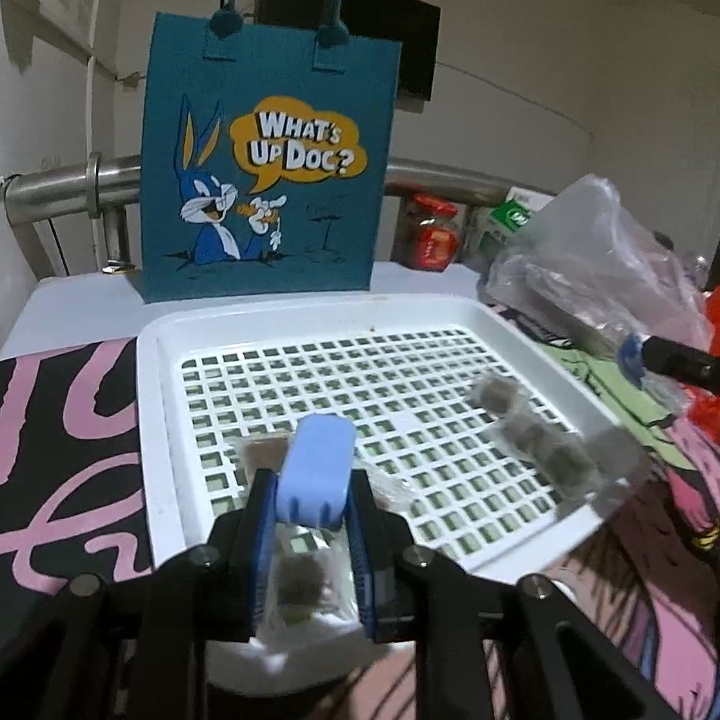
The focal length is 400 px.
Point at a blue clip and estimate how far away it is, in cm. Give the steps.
Position in the image: (317, 464)
Opposite edges: (283, 465), (350, 476)
Apparent size = sqrt((350 - 283)^2 + (476 - 465)^2) = 68 px
Actual size ≈ 2.0 cm
Depth = focal length * actual size / apparent size = 400 * 2.0 / 68 = 11.8 cm
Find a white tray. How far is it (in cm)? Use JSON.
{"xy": [397, 362], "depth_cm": 30.8}
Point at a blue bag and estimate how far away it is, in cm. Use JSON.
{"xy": [268, 126], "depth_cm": 33.4}
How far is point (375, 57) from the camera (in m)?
0.309
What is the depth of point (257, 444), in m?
0.201
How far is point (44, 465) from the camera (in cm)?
19.8
